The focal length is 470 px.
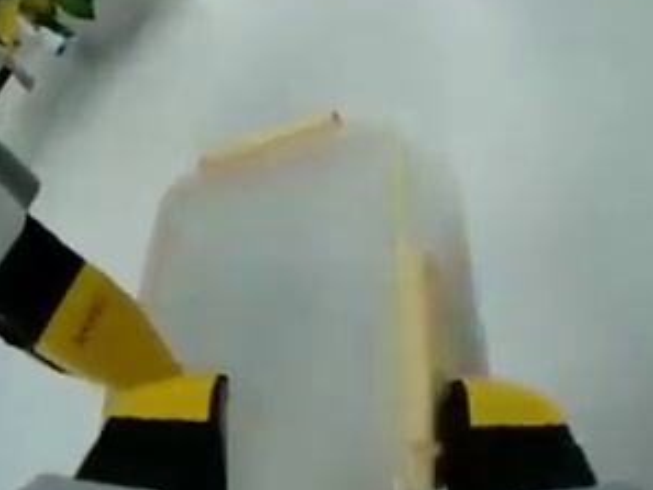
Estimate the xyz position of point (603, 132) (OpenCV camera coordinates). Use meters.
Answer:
(0.129, -0.048, 0.183)

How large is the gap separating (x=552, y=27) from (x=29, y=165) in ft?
1.978

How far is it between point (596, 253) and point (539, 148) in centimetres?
6.0

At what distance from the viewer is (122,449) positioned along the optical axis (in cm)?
7.8

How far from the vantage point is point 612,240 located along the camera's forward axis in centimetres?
16.5

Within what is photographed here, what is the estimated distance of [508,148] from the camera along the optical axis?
20.7cm

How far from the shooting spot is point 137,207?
1.102 ft

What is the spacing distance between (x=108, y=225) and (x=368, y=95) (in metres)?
0.230

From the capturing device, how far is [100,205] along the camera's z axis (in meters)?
0.370

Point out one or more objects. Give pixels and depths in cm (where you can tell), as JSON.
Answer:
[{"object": "clear plastic food container", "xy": [295, 326]}, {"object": "round white table", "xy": [568, 84], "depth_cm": 20.2}]

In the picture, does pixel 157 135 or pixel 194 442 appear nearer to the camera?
pixel 194 442

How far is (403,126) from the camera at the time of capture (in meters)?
0.245

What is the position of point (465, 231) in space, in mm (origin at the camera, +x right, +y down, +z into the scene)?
(62, -5, 203)

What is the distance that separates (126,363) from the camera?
0.113 metres

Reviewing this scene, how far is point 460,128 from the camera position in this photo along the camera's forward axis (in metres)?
0.225

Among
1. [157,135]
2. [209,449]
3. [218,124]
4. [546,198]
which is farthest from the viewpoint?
[157,135]

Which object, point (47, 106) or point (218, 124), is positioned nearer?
point (218, 124)

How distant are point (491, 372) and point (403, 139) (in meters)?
0.130
